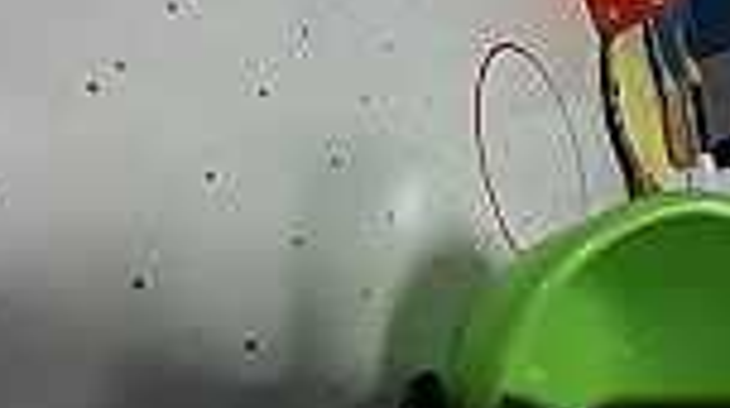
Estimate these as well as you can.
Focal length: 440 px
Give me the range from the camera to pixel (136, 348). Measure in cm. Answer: 7.7 centimetres.
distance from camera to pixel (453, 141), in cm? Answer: 16.5 centimetres.
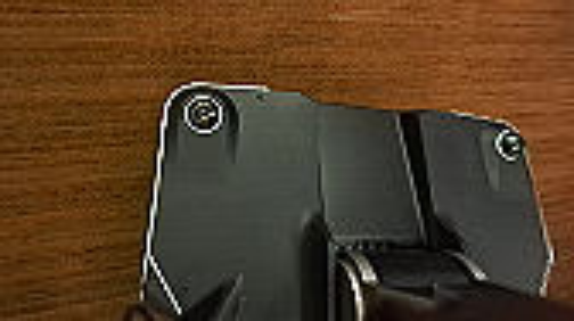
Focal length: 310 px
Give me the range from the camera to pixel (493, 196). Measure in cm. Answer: 54.6 centimetres.
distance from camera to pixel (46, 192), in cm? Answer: 62.3 centimetres.
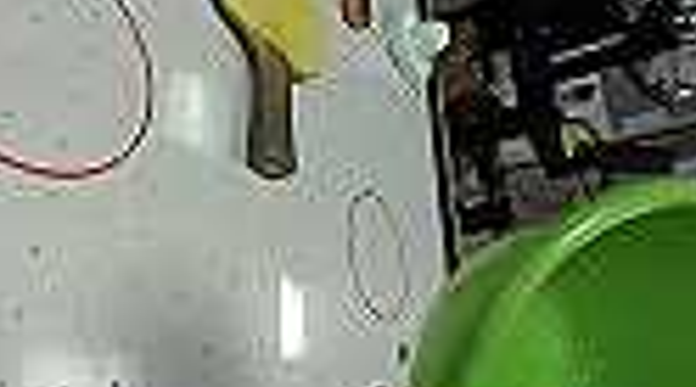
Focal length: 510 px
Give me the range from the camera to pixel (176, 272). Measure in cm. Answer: 26.4 centimetres.
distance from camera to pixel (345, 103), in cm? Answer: 50.8 centimetres.
